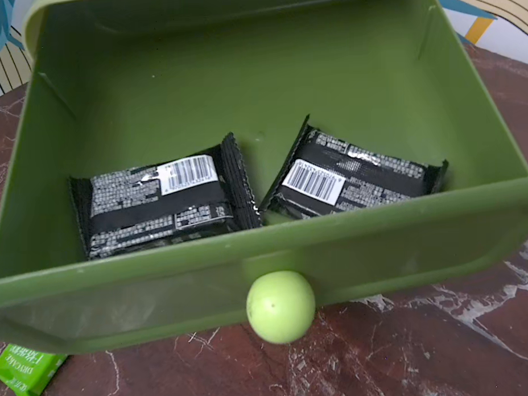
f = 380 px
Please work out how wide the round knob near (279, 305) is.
about 2.3 cm
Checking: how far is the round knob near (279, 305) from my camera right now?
about 12.4 cm
